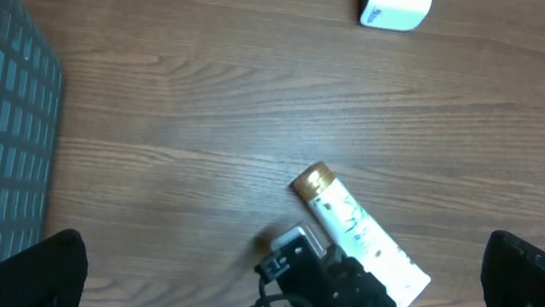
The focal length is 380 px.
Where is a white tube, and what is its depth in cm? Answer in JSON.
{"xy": [355, 232], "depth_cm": 43.7}
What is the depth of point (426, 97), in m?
0.556
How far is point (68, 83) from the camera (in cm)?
49.2
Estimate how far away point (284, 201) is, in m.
0.495
